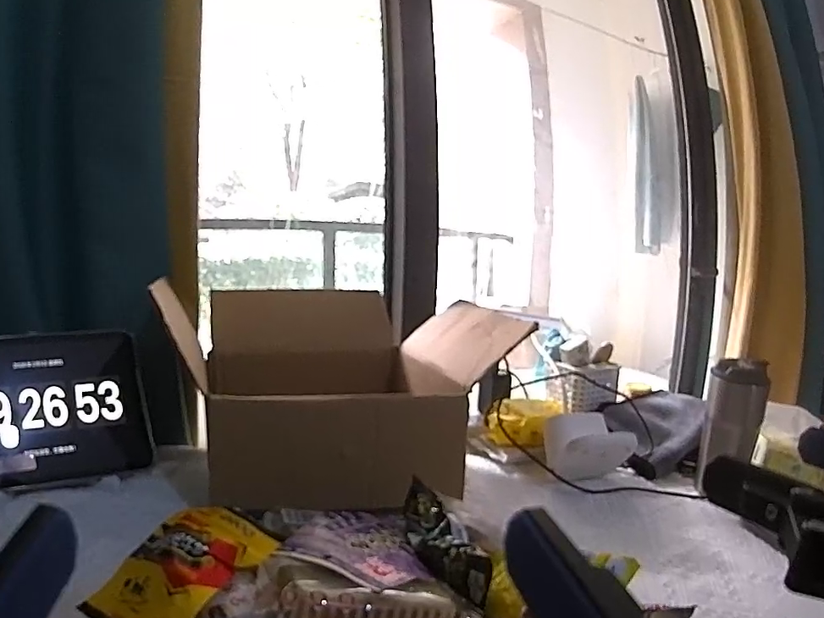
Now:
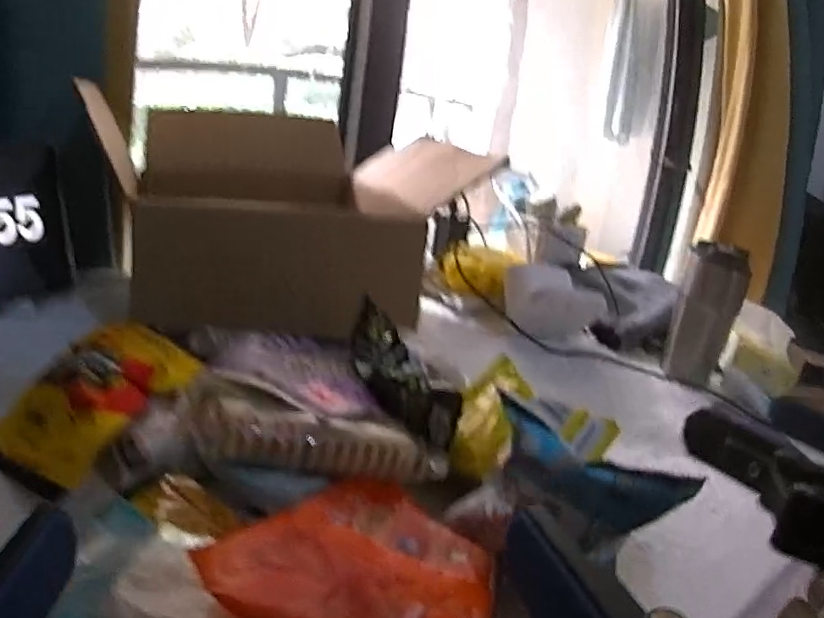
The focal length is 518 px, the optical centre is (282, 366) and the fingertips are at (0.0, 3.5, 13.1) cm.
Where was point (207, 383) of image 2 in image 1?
[282, 563]
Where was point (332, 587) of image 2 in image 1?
out of view
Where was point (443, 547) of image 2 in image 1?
out of view
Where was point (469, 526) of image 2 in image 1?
out of view
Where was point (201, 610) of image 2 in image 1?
out of view
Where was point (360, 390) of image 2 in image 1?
[410, 559]
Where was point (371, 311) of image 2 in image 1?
[419, 489]
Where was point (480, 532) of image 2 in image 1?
out of view
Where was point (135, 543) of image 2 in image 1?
out of view
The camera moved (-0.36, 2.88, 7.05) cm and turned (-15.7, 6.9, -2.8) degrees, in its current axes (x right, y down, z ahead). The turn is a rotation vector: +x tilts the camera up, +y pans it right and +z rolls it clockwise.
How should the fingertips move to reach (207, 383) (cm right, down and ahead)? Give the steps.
Match in image 1: (282, 563)
Lens distortion: too large to triangulate
Depth by eye ~ 29.0 cm
Right of the camera = (x - centre x) * depth / focal length = (207 - 282) * 29.0 / 518 = -4.2 cm
Down from the camera = (y - centre y) * depth / focal length = (383 - 366) * 29.0 / 518 = 1.0 cm
Offset = (right, down, depth) - fingertips = (-4.2, 1.0, 29.0) - (0.0, 3.5, 13.1) = (-4.2, -2.5, 15.9) cm
Between the fingers? no
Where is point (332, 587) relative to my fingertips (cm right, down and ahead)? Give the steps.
Match in image 1: out of view, so can't triangulate
Depth by eye ~ 15.6 cm
Right of the camera ~ 1.6 cm
Down from the camera ~ 7.1 cm
Offset = (right, down, depth) - fingertips = (1.6, 7.1, 15.6) - (0.0, 3.5, 13.1) = (1.6, 3.6, 2.5) cm
Between the fingers? no
